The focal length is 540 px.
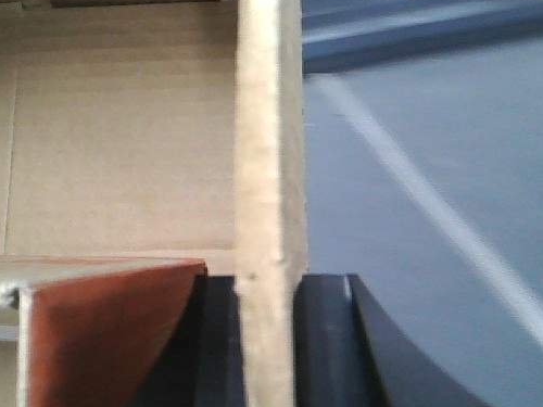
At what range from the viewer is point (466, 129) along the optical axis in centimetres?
90.8

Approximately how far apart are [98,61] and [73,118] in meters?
0.035

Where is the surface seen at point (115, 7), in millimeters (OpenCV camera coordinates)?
(-87, -109, 294)

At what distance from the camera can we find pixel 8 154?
298 mm

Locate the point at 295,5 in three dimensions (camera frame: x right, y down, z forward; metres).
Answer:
(0.005, -0.042, 0.112)

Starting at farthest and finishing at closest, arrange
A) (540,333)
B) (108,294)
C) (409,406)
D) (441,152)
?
(441,152) > (540,333) > (108,294) > (409,406)

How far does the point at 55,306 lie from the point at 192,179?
187 mm

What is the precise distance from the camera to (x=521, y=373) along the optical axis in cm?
53.2

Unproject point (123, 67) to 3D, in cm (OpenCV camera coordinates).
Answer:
(-8.2, -7.5, 29.5)

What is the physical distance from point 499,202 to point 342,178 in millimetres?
222

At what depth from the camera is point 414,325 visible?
592mm

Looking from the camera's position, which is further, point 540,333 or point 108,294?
point 540,333

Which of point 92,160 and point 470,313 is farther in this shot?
point 470,313

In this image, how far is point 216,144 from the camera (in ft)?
0.944

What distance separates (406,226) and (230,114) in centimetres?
49.0

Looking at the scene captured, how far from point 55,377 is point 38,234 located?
20.6cm

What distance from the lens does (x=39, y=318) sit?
0.097 m

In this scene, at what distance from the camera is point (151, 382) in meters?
0.080

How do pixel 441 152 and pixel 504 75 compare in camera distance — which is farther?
pixel 504 75

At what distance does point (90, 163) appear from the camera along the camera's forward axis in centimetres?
29.2

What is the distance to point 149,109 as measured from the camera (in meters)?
0.292

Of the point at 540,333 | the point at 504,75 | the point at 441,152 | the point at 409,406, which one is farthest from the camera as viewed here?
the point at 504,75

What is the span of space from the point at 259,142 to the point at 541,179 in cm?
81.6
